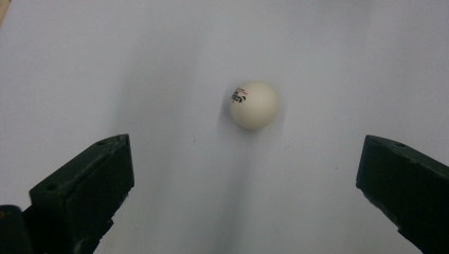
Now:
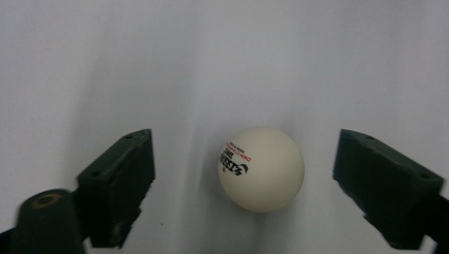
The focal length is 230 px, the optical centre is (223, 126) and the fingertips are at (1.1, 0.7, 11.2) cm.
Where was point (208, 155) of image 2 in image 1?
[224, 100]
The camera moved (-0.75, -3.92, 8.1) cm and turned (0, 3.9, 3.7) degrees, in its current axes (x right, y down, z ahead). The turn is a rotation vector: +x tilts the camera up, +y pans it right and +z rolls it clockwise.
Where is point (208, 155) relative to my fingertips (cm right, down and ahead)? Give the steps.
Same point in image 1: (224, 100)
Lens distortion: small
Without the rotation = (224, 100) rotated by (0, -3.9, -3.7) degrees = (207, 100)
Disparity in y = 100 - 155 = -55 px
Pixels from centre = 100 - 126 = -26 px
Depth = (focal length * move down - pixels from centre * move ahead) / disparity = (230 * (-3.92) - (-26) * 8.1) / (-55) = (-901.6 - (-210.6)) / (-55) = -691 / (-55) = 12.6 cm
Right of the camera = (x - centre x) * depth / focal length = (208 - 223) * 12.6 / 230 = -0.8 cm
Down from the camera = (y - centre y) * depth / focal length = (155 - 126) * 12.6 / 230 = 1.6 cm
From the fingertips = (right, down, depth) - fingertips = (-0.8, 1.6, 12.6) - (1.1, 0.7, 11.2) = (-1.9, 0.9, 1.4) cm
Is that point where the fingertips would close? maybe
